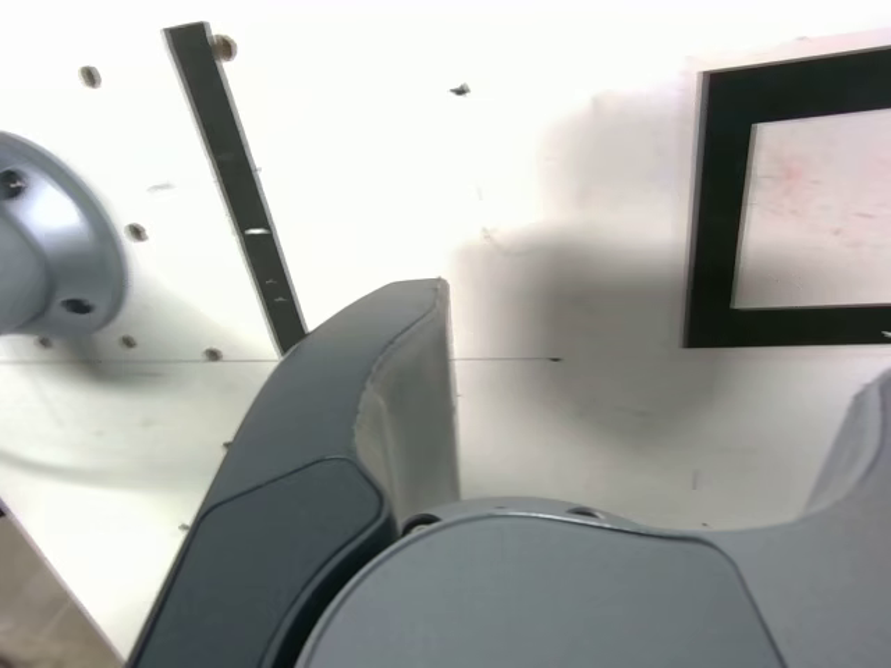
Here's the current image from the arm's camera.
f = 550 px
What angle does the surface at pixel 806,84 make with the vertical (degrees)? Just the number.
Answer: 89
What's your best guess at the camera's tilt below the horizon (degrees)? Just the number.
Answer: 57
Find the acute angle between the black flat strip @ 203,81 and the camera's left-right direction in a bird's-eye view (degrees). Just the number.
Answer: 80
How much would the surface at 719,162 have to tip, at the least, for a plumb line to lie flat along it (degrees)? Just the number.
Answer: 90
